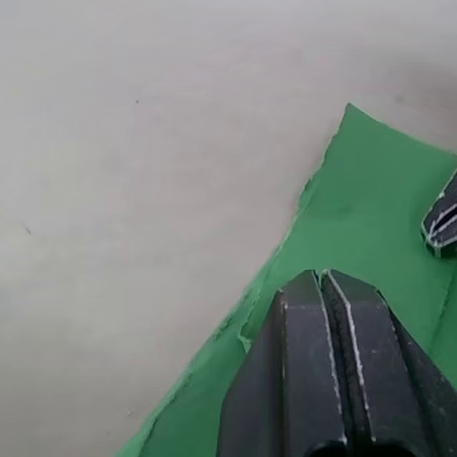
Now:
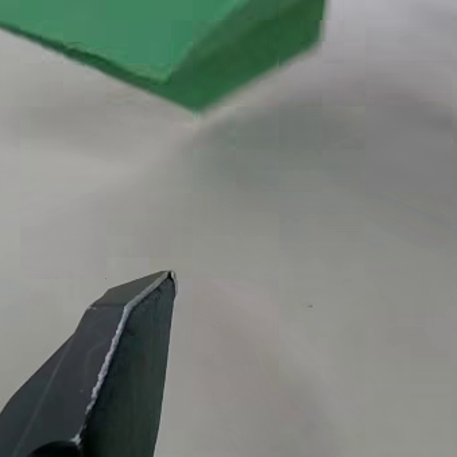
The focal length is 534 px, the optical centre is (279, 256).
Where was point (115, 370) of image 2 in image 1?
on the gripper
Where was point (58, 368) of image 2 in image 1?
on the gripper
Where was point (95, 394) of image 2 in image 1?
on the gripper
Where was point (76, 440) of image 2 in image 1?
on the gripper
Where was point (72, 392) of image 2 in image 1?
on the gripper
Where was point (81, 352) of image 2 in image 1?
on the gripper
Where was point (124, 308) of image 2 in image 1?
on the gripper
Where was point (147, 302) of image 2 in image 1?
on the gripper
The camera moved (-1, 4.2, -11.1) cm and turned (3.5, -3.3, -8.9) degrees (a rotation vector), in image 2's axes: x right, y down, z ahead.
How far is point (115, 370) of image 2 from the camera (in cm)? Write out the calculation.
In image 1: it moves with the camera, so can't triangulate
Depth by eye ≈ 6.5 cm
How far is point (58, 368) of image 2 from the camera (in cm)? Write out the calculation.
In image 1: it moves with the camera, so can't triangulate
Depth by eye ≈ 6.4 cm
